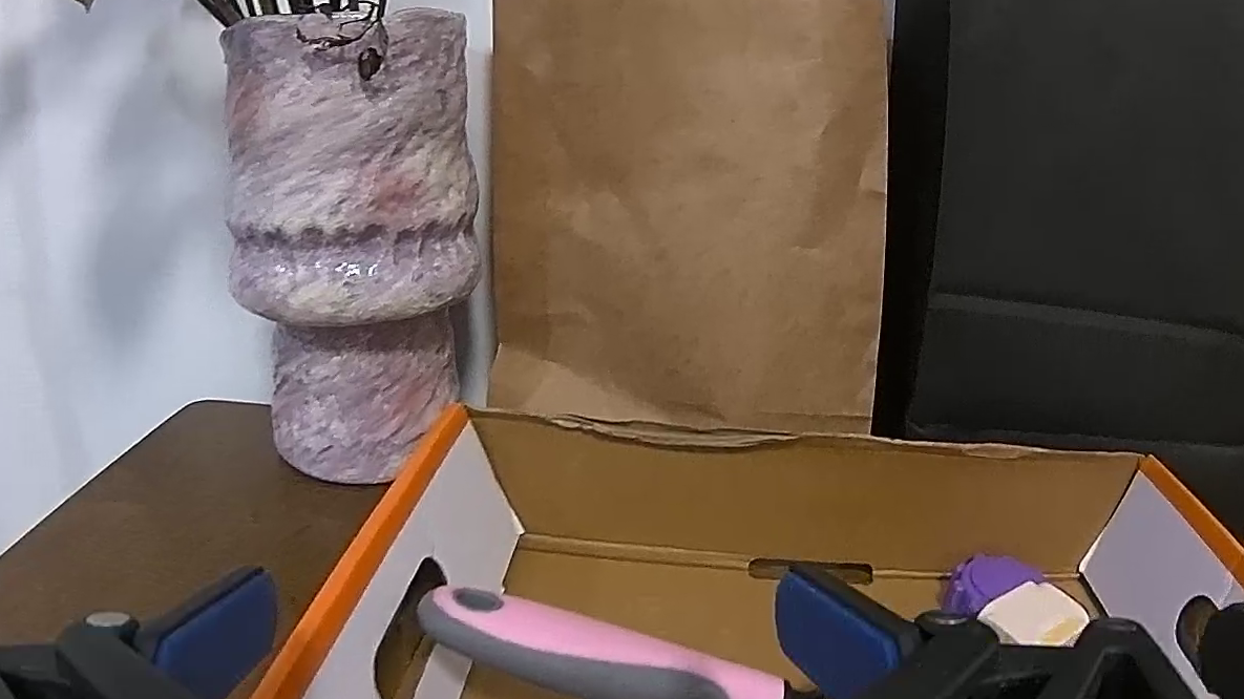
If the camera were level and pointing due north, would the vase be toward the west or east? West.
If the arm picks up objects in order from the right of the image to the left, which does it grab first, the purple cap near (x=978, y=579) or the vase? The purple cap.
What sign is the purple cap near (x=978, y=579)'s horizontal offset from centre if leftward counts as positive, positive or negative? Negative.
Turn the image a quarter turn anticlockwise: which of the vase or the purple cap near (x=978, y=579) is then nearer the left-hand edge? The vase.
